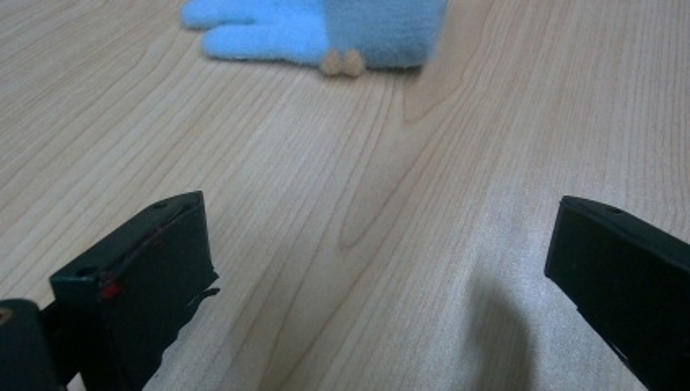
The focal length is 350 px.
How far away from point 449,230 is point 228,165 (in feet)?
0.271

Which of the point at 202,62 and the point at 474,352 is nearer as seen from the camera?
the point at 474,352

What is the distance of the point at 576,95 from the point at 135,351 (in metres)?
0.173

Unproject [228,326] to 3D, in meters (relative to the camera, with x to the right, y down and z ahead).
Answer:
(-0.033, 0.038, 0.103)

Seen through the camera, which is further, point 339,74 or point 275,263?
point 339,74

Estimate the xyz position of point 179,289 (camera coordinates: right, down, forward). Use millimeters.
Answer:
(-34, 20, 74)

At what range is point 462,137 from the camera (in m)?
0.136

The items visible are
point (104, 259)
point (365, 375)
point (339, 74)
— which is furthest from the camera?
point (339, 74)

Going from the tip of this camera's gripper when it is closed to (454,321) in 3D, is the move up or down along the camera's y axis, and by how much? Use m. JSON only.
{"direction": "down", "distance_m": 0.030}

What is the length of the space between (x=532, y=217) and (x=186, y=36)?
0.173m

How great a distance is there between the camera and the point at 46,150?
138 millimetres

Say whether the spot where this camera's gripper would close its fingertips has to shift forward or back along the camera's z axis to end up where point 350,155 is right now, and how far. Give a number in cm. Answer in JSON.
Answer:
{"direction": "forward", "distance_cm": 2.0}

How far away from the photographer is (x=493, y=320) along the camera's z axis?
0.101m

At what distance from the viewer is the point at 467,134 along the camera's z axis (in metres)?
0.136

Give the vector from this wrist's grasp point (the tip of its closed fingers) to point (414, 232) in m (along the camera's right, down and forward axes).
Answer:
(0.013, 0.005, 0.003)

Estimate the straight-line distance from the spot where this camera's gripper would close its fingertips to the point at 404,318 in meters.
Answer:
0.032

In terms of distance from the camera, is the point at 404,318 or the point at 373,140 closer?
the point at 404,318

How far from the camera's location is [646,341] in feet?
0.209

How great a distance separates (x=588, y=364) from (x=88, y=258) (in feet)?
0.394

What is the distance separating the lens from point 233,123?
142 mm

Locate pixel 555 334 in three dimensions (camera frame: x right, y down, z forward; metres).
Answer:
(0.060, 0.039, 0.098)

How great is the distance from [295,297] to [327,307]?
0.034 ft

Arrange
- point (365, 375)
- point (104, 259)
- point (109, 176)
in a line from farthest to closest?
point (109, 176)
point (365, 375)
point (104, 259)

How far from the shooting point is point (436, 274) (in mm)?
108

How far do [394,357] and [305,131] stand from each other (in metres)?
0.087

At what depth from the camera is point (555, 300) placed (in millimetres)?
103

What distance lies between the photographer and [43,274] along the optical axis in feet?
0.369
